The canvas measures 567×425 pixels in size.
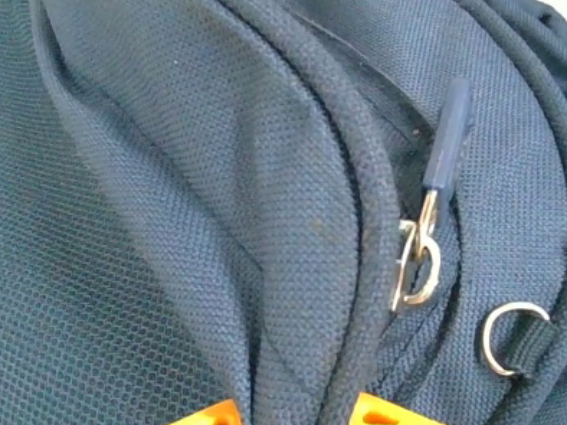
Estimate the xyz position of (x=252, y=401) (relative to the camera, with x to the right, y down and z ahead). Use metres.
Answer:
(-0.004, 0.025, 0.073)

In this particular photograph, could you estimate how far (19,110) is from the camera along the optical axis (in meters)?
0.169

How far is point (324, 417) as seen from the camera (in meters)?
0.068

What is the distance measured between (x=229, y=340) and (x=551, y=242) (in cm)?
8.1

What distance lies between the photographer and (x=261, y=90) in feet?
0.256

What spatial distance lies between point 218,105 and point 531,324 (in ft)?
0.261

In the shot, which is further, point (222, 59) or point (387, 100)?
point (387, 100)

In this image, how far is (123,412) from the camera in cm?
12.1

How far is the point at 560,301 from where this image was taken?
12.0 centimetres

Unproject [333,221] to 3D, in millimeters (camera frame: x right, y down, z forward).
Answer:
(6, 1, 70)

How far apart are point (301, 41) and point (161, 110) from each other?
32 mm

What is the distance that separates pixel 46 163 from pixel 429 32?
108 mm

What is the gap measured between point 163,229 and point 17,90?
0.367ft

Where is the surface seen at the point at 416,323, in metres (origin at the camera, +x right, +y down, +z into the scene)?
(0.028, 0.023, 0.116)

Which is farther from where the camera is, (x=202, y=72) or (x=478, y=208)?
(x=478, y=208)

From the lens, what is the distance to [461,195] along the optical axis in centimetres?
12.2

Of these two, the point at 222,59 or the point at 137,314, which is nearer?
the point at 222,59

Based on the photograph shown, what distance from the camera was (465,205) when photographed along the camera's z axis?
0.121 m

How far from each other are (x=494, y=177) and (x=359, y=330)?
0.233ft

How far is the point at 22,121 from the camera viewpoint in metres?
0.166

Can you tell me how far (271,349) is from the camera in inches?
2.81
